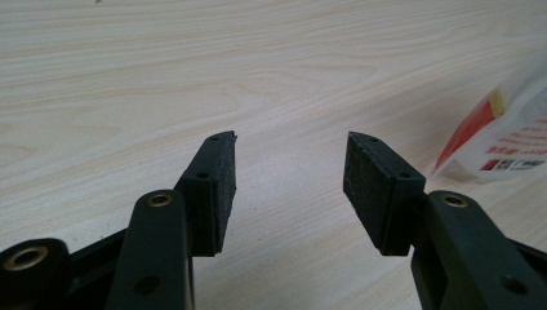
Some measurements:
(1) Do you think the spot at pixel (483, 63) or the spot at pixel (143, 145) is closer to the camera?
a) the spot at pixel (483, 63)
b) the spot at pixel (143, 145)
Solution: b
(2) The spot at pixel (241, 261) and the spot at pixel (196, 186): which is further from the camera?
a) the spot at pixel (241, 261)
b) the spot at pixel (196, 186)
Solution: a
(3) What is the direct line distance between the spot at pixel (369, 17) and the spot at pixel (468, 107)?
a) 24 centimetres
b) 13 centimetres
Solution: b
(4) Tell me the distance between the camera and the spot at pixel (369, 17).
a) 29 centimetres
b) 19 centimetres
Solution: a
(5) Find the distance between the spot at pixel (241, 261) and the spot at pixel (196, 186).
a) 7 centimetres
b) 2 centimetres
c) 1 centimetre
d) 3 centimetres
Solution: a
